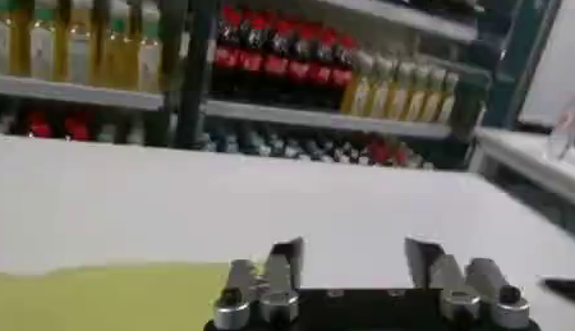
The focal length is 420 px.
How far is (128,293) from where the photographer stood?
35.4cm

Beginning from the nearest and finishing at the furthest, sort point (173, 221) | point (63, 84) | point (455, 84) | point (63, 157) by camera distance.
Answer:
point (173, 221), point (63, 157), point (63, 84), point (455, 84)

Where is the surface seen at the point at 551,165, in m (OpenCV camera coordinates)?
(0.743, 0.001, 1.113)

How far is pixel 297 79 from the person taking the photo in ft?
4.03

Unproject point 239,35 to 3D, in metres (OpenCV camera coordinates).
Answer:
(-0.125, -0.347, 1.127)

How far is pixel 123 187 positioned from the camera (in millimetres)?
507

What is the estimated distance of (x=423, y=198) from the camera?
68.5cm

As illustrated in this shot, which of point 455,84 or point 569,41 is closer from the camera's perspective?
point 455,84

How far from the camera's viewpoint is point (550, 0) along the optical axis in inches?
93.05

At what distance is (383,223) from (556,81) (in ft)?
9.02

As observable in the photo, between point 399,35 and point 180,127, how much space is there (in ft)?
3.36

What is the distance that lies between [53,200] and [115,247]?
102 millimetres

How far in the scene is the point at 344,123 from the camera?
1.30 metres

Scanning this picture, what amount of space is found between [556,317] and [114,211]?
1.615 ft

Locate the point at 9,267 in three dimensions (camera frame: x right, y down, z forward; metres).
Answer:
(-0.215, 0.079, 0.356)

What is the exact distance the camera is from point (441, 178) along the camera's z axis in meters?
0.80

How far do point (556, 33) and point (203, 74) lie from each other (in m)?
2.50

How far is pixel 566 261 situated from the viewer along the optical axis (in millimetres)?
584

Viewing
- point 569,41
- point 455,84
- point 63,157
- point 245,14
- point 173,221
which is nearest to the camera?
point 173,221

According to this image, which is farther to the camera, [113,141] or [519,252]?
[113,141]

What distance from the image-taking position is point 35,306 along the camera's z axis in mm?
324

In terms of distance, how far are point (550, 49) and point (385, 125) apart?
74.95 inches

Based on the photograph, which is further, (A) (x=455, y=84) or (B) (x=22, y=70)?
(A) (x=455, y=84)
